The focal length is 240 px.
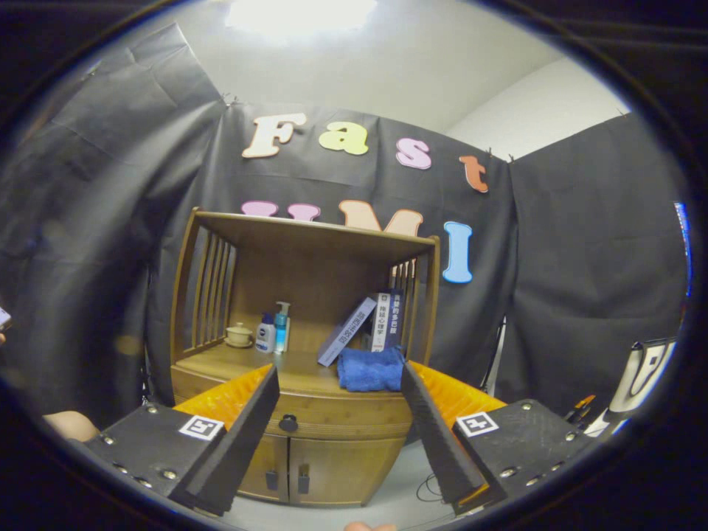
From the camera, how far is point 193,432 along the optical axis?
0.161 ft

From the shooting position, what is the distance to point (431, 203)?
1073mm

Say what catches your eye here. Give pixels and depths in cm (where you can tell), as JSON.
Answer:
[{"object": "countertop", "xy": [283, 363], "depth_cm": 60.0}, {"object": "folded blue towel", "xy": [371, 370], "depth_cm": 46.3}, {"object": "slatted wooden hutch", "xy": [307, 236], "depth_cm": 57.1}, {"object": "small cup", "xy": [239, 335], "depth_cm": 65.4}, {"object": "white bag", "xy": [639, 376]}, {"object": "dark round knob", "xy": [288, 423], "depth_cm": 35.2}]

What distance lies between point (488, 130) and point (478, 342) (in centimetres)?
181.8

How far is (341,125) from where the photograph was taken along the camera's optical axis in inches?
43.58

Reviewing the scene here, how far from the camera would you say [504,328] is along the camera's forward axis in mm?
1044

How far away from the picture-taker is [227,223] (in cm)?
50.7

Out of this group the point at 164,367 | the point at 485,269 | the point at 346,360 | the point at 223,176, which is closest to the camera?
the point at 346,360

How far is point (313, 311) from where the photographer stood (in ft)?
2.63

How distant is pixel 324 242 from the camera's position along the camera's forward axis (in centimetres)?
61.1

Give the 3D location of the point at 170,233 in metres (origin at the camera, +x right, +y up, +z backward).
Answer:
(-0.727, 0.157, -0.752)

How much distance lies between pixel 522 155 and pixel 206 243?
1792 mm

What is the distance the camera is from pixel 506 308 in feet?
3.44

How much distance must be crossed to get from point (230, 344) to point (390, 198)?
917 mm

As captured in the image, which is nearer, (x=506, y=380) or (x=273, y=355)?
(x=273, y=355)

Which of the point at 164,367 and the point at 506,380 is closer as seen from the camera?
the point at 164,367

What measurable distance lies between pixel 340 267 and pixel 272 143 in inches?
31.41

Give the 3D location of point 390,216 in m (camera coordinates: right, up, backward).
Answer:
(0.158, 0.243, -1.016)
